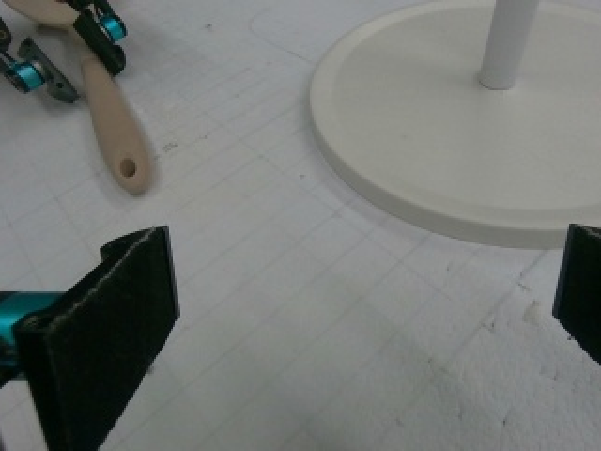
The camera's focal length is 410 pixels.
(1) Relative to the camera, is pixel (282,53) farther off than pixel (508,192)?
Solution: Yes.
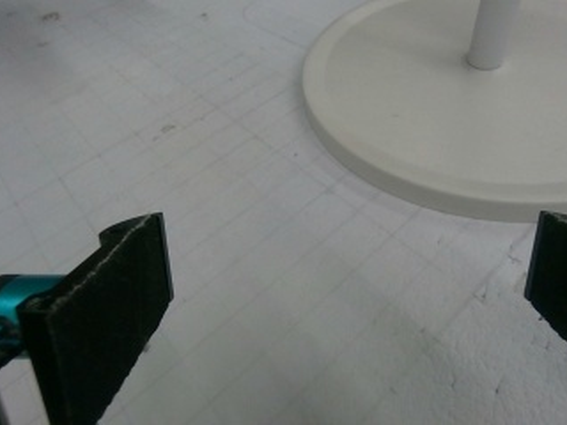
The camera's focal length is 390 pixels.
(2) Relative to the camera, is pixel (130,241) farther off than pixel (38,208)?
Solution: No.
